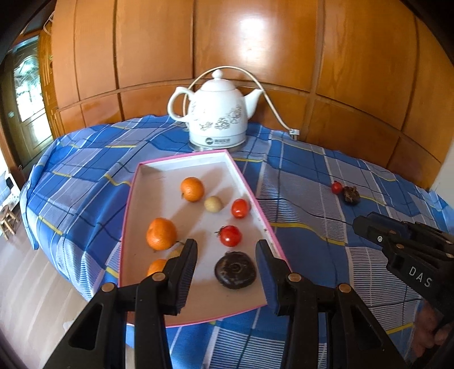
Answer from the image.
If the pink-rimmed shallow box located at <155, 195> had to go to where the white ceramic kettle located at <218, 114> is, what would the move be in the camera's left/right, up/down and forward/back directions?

11.0 cm to the right, then 17.6 cm up, then 5.3 cm forward

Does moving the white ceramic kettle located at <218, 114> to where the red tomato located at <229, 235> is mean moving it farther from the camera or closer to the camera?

Closer

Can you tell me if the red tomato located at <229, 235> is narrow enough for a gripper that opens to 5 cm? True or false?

True

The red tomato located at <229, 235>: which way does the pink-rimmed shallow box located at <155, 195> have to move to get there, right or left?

Right

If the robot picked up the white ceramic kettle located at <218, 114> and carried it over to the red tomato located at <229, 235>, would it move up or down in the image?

Down

